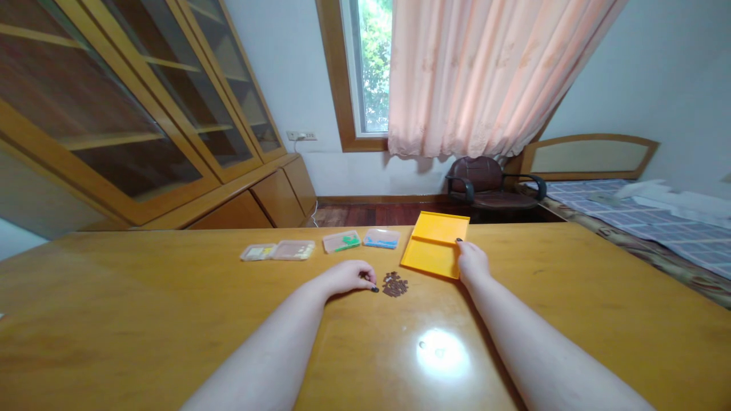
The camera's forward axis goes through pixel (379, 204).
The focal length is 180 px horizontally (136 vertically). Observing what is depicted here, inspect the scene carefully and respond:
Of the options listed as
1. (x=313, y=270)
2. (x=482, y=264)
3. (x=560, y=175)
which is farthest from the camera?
(x=560, y=175)

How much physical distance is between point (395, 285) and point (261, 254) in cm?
35.3

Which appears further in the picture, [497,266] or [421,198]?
[421,198]

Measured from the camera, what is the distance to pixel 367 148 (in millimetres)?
1538

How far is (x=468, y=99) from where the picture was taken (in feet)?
4.042

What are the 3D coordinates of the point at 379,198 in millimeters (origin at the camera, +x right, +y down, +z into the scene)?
(-4, -89, 1910)

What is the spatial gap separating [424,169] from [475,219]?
851 millimetres

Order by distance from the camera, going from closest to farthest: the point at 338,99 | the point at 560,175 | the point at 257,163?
1. the point at 257,163
2. the point at 338,99
3. the point at 560,175

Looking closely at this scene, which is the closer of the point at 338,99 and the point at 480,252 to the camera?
the point at 480,252

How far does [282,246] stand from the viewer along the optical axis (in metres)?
0.485

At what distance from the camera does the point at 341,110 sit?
1.326m

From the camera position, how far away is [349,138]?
1.471 meters

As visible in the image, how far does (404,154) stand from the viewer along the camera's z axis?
1.553 metres

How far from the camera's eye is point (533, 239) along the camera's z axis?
18.77 inches

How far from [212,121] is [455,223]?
6.168ft

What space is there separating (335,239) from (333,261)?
0.266 ft

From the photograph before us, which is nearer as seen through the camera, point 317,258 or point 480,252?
point 480,252

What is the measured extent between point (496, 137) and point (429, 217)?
1.455m

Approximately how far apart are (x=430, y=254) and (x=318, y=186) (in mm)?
1532

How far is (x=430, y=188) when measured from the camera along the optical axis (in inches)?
71.41

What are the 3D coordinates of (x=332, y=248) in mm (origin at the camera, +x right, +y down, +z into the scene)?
(-128, 154, 481)

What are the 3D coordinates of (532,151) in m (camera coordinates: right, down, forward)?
(1.209, -0.566, 1.418)

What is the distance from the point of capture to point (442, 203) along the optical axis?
187.4cm
